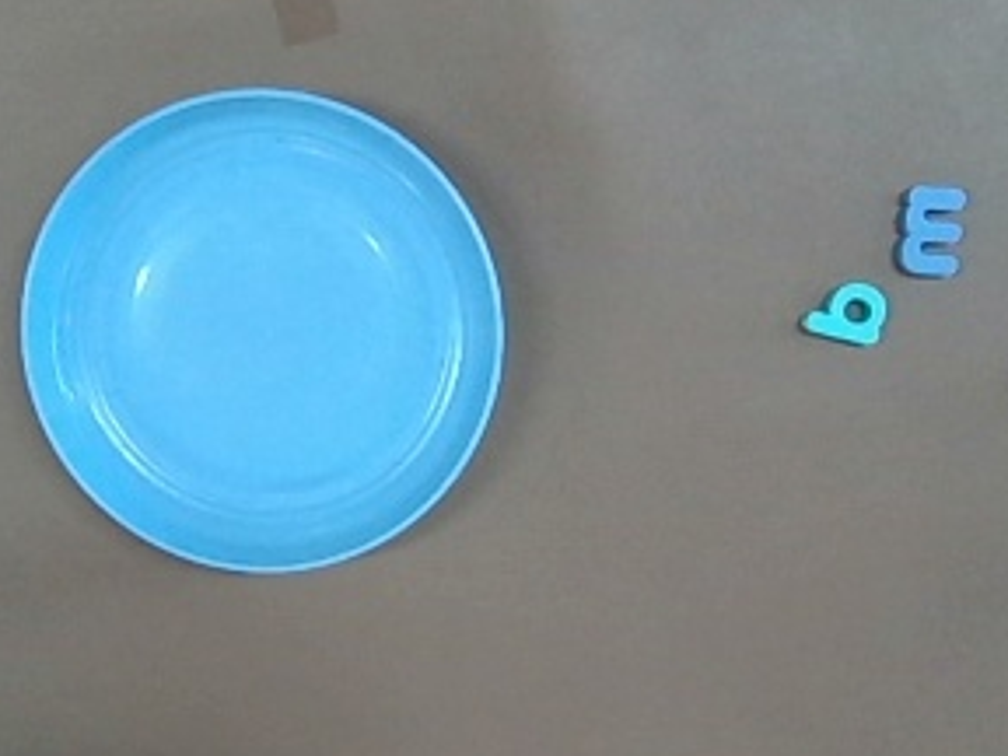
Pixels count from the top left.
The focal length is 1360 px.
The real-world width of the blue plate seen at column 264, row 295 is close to 19.6 centimeters.
